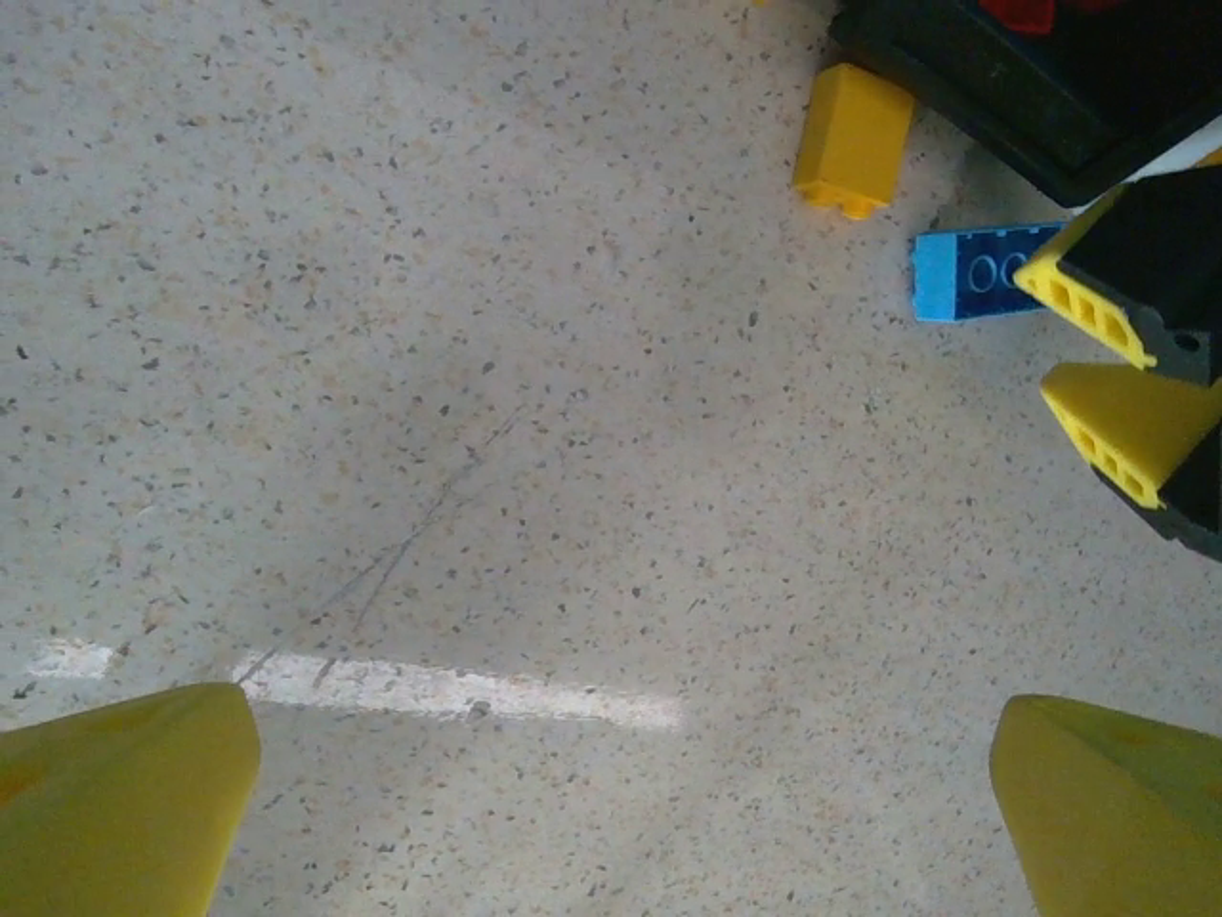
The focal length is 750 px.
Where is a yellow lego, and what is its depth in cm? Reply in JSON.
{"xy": [860, 115], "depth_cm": 24.2}
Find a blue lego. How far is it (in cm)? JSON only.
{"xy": [965, 268], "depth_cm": 26.2}
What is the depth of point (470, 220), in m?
0.220
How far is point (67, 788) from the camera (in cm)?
6.6
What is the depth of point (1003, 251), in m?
0.268
